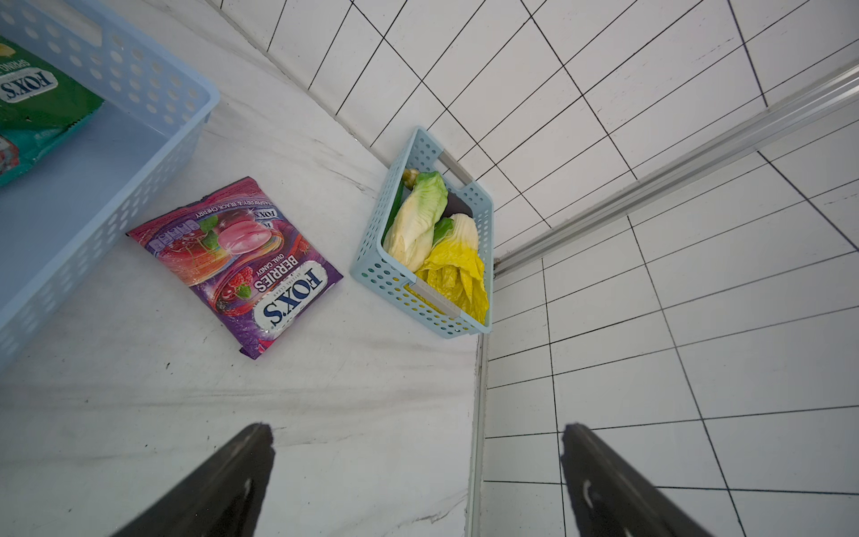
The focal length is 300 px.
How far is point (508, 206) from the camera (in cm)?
60.6
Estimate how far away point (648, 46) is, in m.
0.396
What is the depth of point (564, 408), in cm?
44.7
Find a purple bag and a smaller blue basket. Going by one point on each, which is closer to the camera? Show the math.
Purple bag: at (237, 260), depth: about 29.7 cm
Smaller blue basket: at (371, 260), depth: about 36.9 cm
Compare the depths: 29.7 < 36.9
Closer to the camera: purple bag
